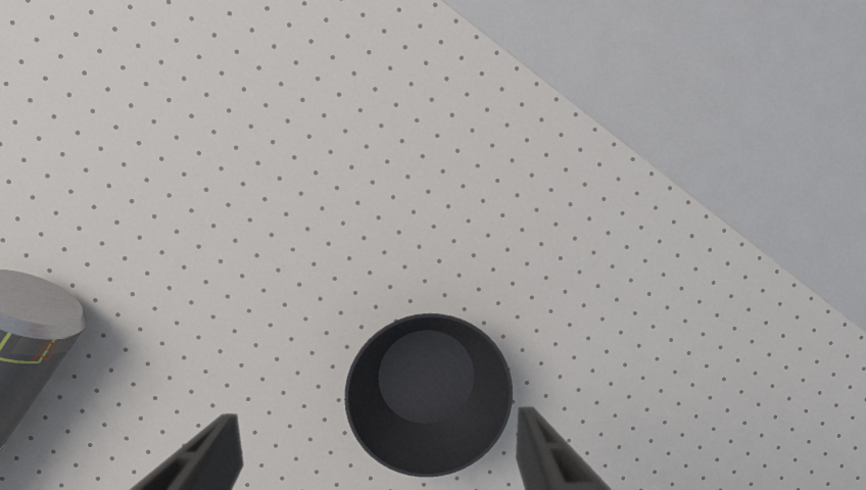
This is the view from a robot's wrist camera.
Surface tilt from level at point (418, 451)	63 degrees
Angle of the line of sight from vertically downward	6 degrees
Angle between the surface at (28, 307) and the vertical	0 degrees
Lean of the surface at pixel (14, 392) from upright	26 degrees
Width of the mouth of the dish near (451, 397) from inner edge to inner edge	8 centimetres
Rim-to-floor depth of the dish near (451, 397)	3 centimetres
